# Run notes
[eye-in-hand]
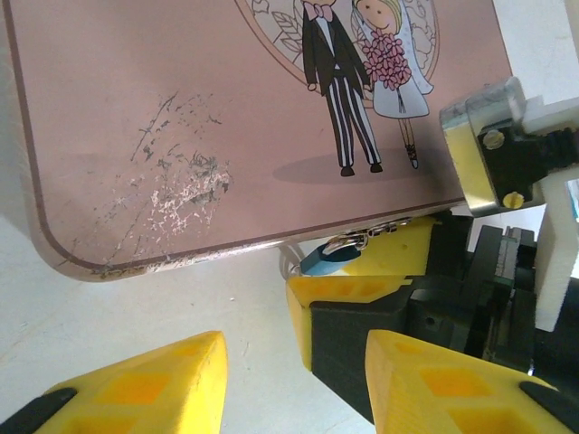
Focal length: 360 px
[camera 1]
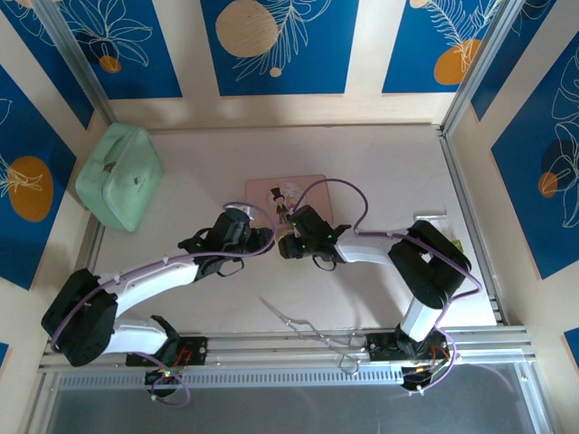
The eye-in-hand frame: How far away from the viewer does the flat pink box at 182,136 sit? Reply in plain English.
About 0.100 metres.
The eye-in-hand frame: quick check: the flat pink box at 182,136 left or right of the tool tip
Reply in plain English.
Confirmed: left.
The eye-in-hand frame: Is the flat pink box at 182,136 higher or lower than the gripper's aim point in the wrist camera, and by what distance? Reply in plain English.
The flat pink box at 182,136 is 0.049 metres up.
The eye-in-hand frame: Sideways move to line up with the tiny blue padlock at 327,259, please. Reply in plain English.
Probably 0.017 metres right.
